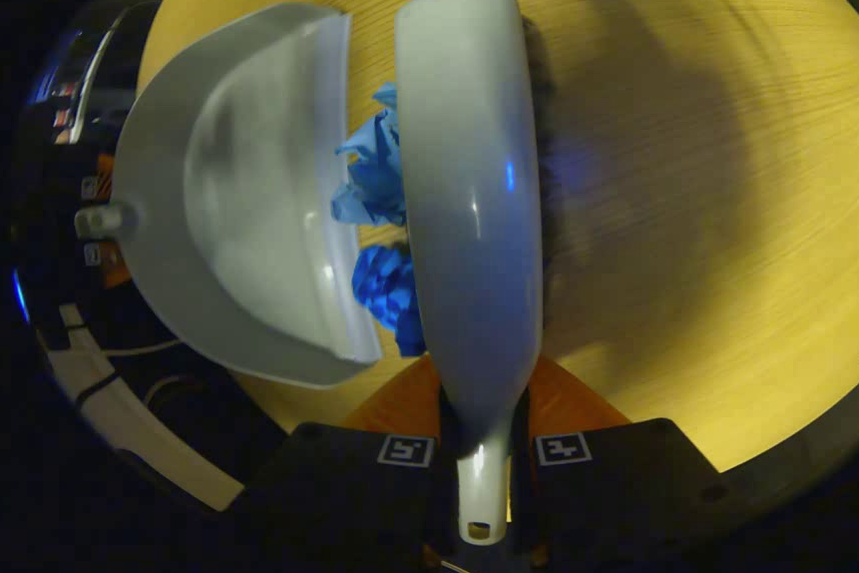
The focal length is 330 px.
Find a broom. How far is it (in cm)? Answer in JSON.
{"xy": [470, 188], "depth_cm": 7.9}
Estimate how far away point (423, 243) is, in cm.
8.7
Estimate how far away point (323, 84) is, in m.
0.125
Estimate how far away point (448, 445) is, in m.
0.077
